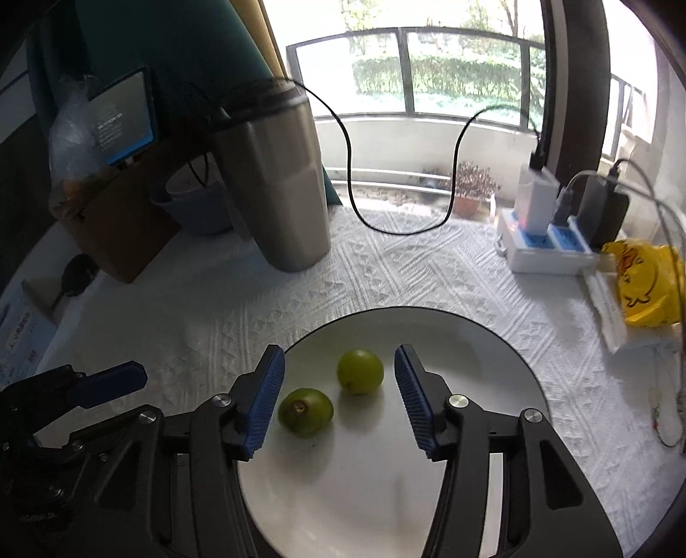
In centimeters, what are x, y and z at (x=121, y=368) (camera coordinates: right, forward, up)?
(-12.9, 11.0, -5.2)

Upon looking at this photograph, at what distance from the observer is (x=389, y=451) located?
5.03 inches

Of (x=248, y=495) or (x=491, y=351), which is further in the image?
(x=491, y=351)

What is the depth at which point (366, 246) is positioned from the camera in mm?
263

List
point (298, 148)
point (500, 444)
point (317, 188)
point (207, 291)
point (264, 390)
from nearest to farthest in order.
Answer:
point (500, 444) → point (264, 390) → point (298, 148) → point (317, 188) → point (207, 291)

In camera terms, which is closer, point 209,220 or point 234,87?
point 234,87

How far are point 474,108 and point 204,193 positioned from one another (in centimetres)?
174.8

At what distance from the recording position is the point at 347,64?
1264mm

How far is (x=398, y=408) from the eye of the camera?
0.146 meters

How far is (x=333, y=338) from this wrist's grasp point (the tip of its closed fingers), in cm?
3.9

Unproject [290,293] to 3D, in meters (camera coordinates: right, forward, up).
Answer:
(-0.044, 0.236, -0.012)

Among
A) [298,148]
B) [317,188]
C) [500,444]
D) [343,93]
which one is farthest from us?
[343,93]

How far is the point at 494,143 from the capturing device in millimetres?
1227

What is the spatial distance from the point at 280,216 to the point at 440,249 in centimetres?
15.2

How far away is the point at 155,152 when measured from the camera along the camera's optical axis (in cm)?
27.5

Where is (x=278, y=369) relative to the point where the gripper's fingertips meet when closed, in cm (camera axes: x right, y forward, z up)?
(-2.7, -2.3, -0.2)

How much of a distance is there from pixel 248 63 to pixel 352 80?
160.7cm

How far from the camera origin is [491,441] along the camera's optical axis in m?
0.060

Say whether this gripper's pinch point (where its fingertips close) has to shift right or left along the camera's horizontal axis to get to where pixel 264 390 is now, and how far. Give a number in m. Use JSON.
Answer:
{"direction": "left", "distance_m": 0.028}

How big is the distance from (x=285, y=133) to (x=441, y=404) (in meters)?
0.179

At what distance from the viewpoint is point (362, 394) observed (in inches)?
5.95

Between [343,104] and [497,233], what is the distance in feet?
5.553

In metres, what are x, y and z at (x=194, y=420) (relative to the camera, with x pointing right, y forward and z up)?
(-0.044, 0.064, -0.043)

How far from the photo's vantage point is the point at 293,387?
0.153m

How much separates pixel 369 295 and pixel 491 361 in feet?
0.370

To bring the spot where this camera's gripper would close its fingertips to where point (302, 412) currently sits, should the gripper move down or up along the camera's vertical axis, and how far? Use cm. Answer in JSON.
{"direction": "down", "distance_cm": 3.4}

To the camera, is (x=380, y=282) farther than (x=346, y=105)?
No
